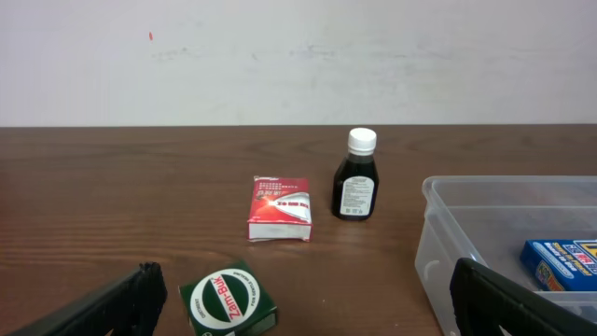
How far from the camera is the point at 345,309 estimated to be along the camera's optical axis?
27.0 centimetres

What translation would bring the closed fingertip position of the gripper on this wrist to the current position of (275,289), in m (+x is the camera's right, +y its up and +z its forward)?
(-0.023, -0.080, 0.189)

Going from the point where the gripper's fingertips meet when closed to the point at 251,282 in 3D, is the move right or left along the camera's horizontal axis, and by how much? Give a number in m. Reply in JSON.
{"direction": "left", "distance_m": 0.041}

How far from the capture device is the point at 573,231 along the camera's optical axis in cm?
30.9

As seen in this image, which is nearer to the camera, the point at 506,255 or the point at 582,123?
the point at 506,255

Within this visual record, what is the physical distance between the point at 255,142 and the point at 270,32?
19.2cm

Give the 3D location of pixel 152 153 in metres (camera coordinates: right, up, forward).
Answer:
(-0.246, 0.025, 0.500)

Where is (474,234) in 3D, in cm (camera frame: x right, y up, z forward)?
(17.5, -6.7, 30.4)

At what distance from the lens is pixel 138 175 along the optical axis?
1.456 feet

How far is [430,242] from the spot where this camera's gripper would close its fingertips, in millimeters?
213

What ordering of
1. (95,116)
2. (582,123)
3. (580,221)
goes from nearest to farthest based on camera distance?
1. (580,221)
2. (95,116)
3. (582,123)

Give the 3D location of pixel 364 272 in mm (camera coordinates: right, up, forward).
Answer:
(64, -105, 307)

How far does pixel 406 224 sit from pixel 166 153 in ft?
1.263

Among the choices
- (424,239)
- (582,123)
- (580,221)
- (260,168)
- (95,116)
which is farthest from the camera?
(582,123)

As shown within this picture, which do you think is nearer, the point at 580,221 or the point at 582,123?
the point at 580,221

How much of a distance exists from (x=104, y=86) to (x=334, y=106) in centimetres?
42.7

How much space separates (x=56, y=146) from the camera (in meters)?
0.510

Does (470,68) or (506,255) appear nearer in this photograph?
(506,255)

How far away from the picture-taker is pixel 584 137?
2.035ft

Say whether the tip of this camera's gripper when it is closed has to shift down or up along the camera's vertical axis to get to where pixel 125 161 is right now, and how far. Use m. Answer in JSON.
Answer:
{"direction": "up", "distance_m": 0.046}

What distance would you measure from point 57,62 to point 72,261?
39.7 cm

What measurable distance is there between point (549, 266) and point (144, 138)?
594 mm

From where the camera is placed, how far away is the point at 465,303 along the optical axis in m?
0.075

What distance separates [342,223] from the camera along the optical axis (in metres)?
0.369

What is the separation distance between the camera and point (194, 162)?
0.478 metres

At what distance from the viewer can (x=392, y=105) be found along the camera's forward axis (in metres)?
0.610

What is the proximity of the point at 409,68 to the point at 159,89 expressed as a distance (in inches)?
18.54
